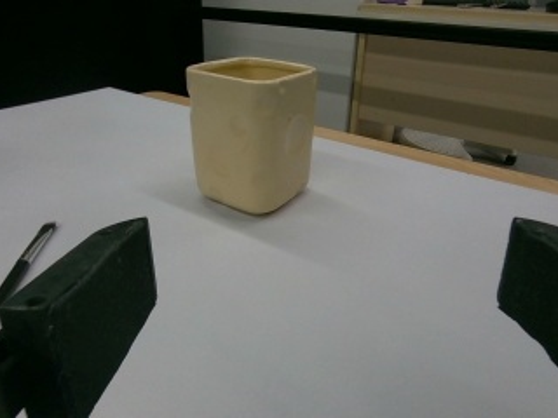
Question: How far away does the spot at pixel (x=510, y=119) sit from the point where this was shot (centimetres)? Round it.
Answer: Close to 126 centimetres.

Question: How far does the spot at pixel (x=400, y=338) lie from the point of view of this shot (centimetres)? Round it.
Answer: The depth is 20 centimetres.

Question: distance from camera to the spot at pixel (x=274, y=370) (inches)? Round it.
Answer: Its depth is about 7 inches.

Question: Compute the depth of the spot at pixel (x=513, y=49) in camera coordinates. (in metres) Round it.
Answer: Its depth is about 1.16 metres.

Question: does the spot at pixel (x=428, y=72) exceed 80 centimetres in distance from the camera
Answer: yes

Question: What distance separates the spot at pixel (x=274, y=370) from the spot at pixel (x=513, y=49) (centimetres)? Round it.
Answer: About 136 centimetres, straight-line.

